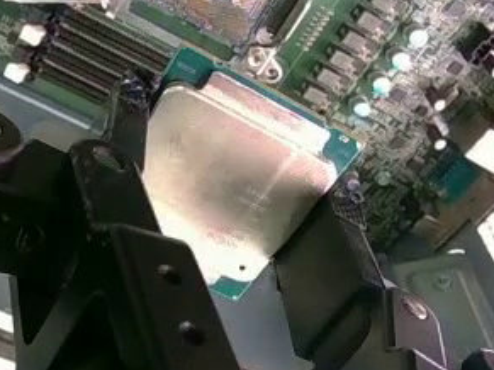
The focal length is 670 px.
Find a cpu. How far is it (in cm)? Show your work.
Location: (241, 179)
Opposite edges: (156, 104), (298, 225)
Size in pixels = sqrt((298 - 156)^2 + (225 - 104)^2) = 187 px
Actual size: about 4.1 cm
Distance = focal length * actual size / size in pixels = 670 * 4.1 / 187 = 14.7 cm
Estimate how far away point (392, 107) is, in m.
0.325
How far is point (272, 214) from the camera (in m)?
0.149
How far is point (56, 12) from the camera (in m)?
0.300
